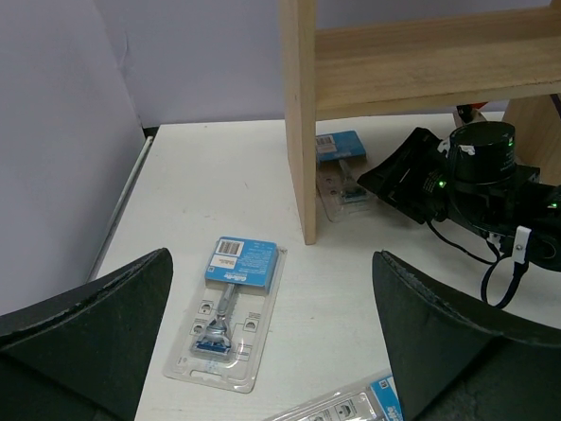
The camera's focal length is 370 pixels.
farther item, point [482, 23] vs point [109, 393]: Point [482, 23]
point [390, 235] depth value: 522 mm
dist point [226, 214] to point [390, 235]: 245 mm
